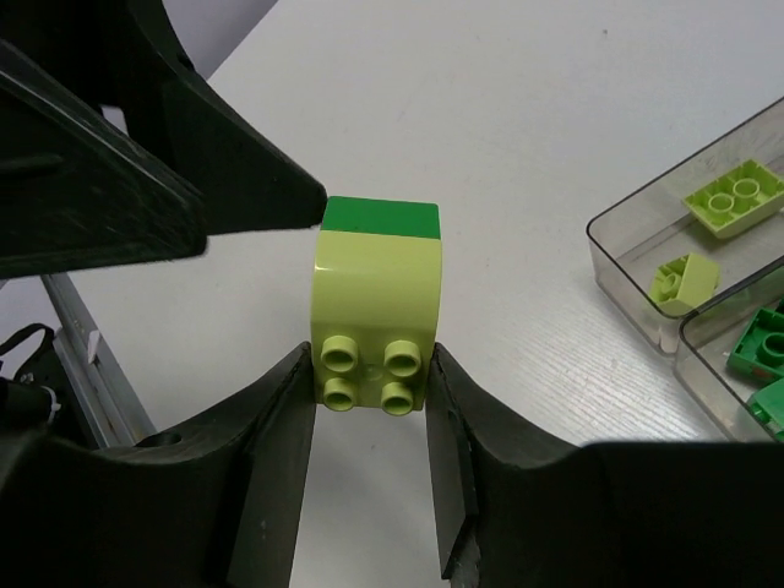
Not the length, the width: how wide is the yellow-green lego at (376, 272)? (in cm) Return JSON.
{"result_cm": 3.1}
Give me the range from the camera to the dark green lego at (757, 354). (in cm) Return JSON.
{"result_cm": 25.5}
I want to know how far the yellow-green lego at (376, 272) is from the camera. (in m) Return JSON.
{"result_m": 0.117}
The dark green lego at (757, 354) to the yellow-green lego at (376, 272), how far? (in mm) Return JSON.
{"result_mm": 245}
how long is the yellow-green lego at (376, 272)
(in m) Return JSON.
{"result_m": 0.057}
